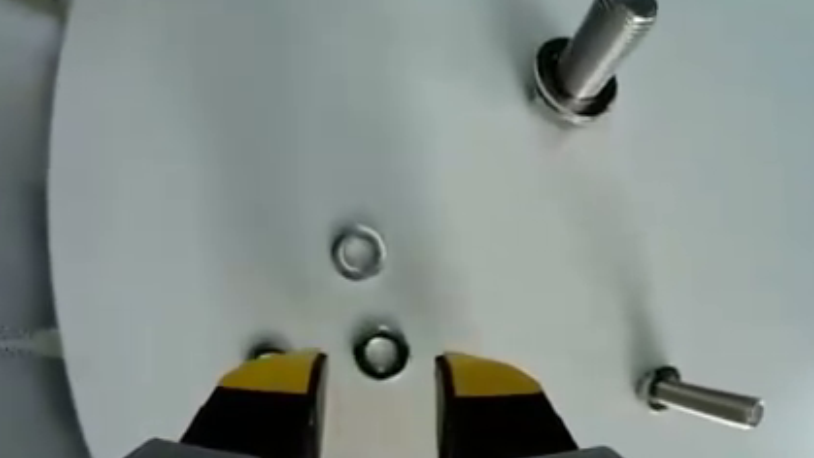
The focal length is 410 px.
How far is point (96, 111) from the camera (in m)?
0.175
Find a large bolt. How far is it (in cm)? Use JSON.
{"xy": [574, 70], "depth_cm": 12.6}
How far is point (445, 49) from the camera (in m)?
0.165
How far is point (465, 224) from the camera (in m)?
0.144
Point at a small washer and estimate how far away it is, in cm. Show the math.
Position in the image: (358, 251)
Edge pixels: (349, 225), (367, 279)
Span in pixels = √((367 - 349)² + (279 - 225)²) = 57 px
Physical span ≈ 2.0 cm
Distance from the camera = focal length × physical span / span in pixels = 410 × 2.0 / 57 = 14.4 cm
